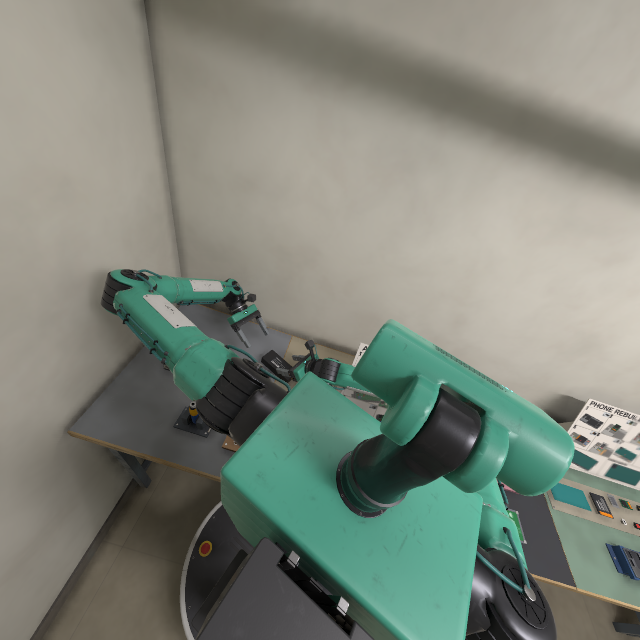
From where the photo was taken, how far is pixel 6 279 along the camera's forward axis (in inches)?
20.17

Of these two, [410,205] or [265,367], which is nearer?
[410,205]

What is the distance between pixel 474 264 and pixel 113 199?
40.36 inches

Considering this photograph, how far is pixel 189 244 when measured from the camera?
101.3cm

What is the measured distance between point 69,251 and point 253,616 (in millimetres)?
759

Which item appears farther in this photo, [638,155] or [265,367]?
[265,367]

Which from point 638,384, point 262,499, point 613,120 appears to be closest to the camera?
point 262,499

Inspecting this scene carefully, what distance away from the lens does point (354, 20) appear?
552 millimetres

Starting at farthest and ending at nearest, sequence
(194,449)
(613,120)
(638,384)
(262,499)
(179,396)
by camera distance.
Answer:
1. (638,384)
2. (179,396)
3. (194,449)
4. (613,120)
5. (262,499)

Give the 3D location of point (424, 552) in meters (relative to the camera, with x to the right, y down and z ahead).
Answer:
(0.126, 0.281, 0.328)

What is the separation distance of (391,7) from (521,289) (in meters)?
0.798

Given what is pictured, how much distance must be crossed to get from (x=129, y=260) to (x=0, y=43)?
478mm

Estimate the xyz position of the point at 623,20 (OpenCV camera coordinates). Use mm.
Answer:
(546, -539, 488)

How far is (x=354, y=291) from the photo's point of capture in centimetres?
100.7

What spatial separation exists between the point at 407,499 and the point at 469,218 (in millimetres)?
723

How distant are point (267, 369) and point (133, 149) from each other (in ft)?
2.568

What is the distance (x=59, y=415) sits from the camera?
74.3 centimetres

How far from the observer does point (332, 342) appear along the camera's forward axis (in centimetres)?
122.0

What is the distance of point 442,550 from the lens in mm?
334

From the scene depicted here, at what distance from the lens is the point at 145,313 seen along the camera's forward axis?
56.5cm

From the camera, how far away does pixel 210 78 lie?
2.177 feet

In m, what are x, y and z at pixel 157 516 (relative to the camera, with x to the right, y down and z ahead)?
(-0.776, 0.938, 1.295)
